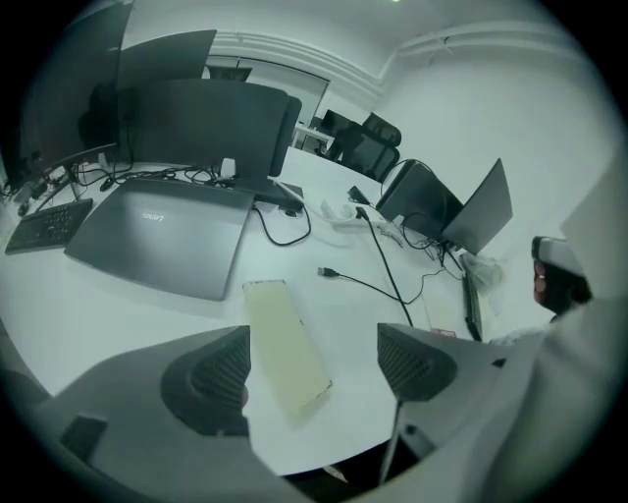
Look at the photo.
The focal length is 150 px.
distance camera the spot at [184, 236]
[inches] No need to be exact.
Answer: Maybe 7 in.
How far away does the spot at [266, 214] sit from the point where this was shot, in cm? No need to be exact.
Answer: That's 33 cm.
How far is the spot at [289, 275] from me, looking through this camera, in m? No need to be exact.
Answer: It's about 0.25 m away.
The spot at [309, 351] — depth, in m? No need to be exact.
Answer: Maybe 0.16 m.
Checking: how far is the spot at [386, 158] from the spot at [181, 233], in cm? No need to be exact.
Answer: Looks like 142 cm.
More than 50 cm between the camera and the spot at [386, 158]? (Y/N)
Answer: Y
